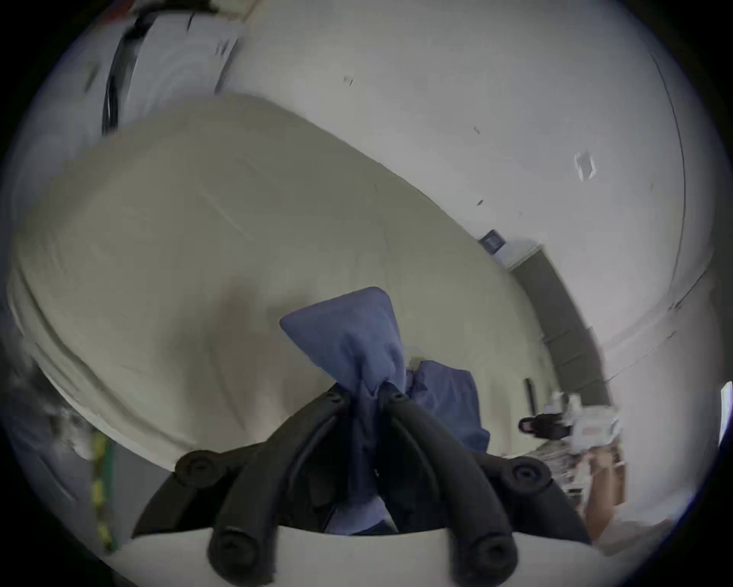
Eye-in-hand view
The distance from the camera to the shirt at 357,341 is 104 mm.
Point 232,209 lies at roughly 320 mm from the camera.
The depth of point 222,127 is 415 mm.
The depth of point 471,336 is 555 mm.
Point 436,278 is at a depth of 599 mm.
The 3D distance between point 192,244 and the shirt at 357,341 comes to 313 mm.
